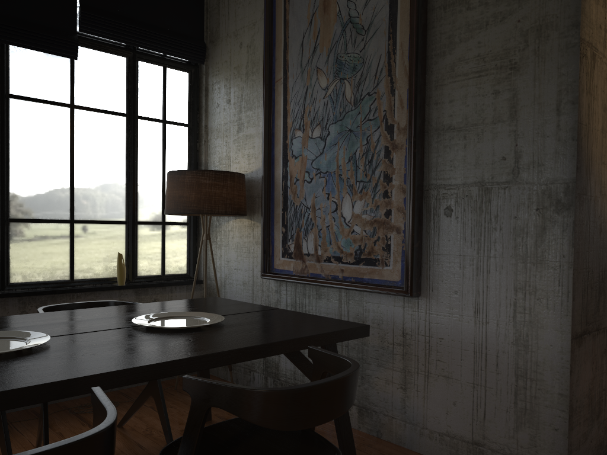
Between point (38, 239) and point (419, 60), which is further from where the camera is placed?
point (38, 239)

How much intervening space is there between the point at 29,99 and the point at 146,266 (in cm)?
182

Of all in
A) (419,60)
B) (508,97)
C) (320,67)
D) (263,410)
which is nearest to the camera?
(263,410)

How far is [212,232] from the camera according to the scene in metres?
5.53

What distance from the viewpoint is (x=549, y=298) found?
9.95 feet

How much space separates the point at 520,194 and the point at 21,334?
2.86 m

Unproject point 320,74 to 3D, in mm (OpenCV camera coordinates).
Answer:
(137, -1379, 4273)

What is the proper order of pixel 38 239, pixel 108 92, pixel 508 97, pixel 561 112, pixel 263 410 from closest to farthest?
1. pixel 263 410
2. pixel 561 112
3. pixel 508 97
4. pixel 38 239
5. pixel 108 92

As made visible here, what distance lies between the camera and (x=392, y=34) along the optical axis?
12.3ft

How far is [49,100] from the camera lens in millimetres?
4589

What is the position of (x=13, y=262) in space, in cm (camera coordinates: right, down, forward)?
(-245, 15, 444)

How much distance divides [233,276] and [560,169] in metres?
3.23

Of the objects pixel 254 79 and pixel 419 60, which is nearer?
pixel 419 60

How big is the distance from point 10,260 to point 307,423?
3536mm

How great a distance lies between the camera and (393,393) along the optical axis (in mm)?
3846

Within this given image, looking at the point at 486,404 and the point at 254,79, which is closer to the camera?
the point at 486,404

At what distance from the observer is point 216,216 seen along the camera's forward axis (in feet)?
18.0

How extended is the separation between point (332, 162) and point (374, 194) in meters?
0.51

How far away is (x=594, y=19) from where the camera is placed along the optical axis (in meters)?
3.04

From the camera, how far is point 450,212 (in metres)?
3.49

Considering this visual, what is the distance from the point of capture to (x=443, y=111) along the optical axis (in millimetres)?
3523

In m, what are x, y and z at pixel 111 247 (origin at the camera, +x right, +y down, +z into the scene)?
(-1.83, 0.03, 5.02)

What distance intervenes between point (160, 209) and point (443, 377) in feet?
10.7
